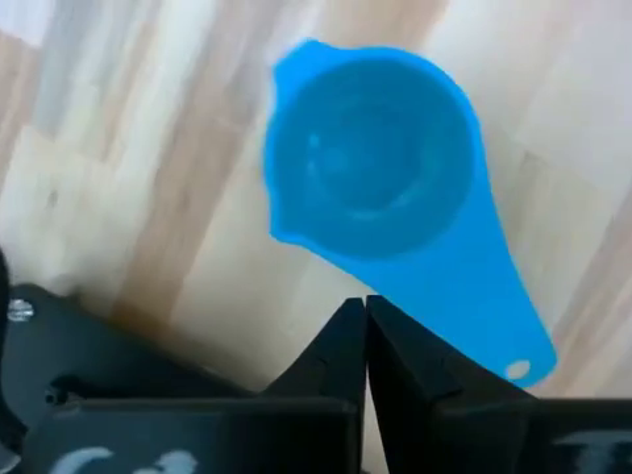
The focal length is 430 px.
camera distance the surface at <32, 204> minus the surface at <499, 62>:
31 millimetres
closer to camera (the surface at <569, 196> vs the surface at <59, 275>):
The surface at <569, 196>
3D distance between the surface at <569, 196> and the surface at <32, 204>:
219 millimetres
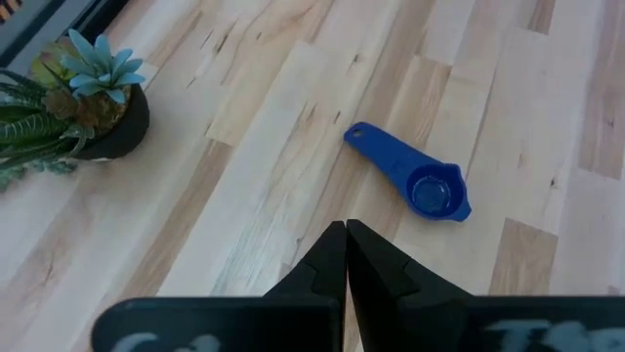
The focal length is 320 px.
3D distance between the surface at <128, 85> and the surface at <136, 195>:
105 millimetres
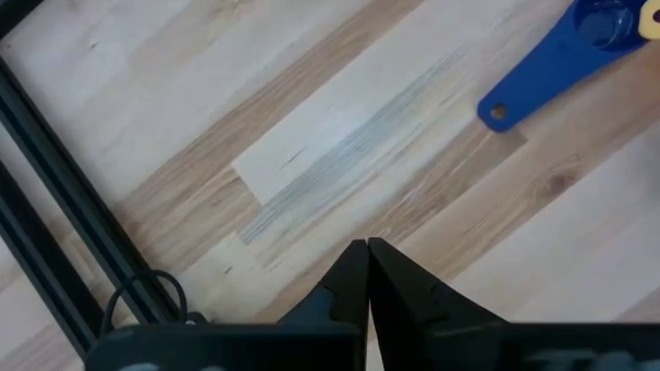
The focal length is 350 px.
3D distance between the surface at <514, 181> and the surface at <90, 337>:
342 millimetres
